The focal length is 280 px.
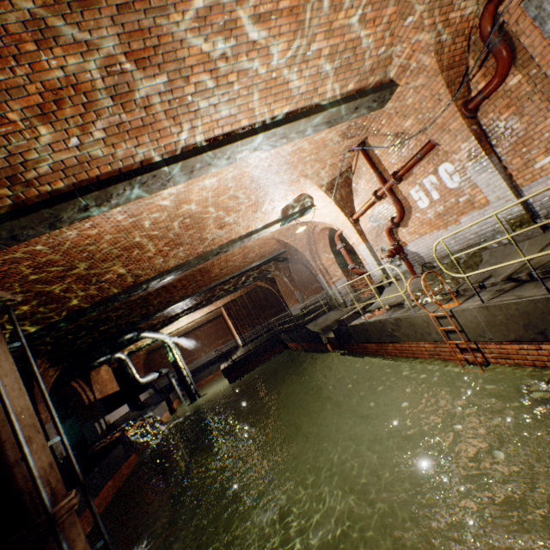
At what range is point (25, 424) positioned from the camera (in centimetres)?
503

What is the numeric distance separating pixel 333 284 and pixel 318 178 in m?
6.98

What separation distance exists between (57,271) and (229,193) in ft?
14.0

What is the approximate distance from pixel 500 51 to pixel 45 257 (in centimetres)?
900

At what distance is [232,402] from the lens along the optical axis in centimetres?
2869

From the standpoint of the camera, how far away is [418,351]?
271 inches

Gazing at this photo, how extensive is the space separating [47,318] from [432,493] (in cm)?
1158

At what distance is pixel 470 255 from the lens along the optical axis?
6.59 metres

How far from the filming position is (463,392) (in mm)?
6121

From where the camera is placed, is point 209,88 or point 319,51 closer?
point 209,88

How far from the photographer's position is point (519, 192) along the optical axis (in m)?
5.45

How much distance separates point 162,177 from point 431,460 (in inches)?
407

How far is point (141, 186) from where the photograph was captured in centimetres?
424

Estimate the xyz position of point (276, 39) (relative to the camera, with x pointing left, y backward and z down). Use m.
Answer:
(-0.02, -3.61, -3.10)

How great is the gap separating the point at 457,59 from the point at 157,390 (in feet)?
104

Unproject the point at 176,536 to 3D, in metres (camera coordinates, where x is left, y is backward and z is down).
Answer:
(4.16, -11.63, 11.07)

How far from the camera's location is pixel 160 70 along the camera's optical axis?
3.21m

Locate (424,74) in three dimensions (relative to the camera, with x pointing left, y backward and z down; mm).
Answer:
(-2818, -5168, -3771)

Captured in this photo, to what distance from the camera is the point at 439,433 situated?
7.76 metres

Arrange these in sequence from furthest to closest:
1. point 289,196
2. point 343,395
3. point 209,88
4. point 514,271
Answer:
1. point 343,395
2. point 289,196
3. point 514,271
4. point 209,88

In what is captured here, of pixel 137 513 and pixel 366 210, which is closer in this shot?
pixel 366 210

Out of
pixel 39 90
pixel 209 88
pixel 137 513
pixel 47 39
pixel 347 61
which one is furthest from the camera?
pixel 137 513
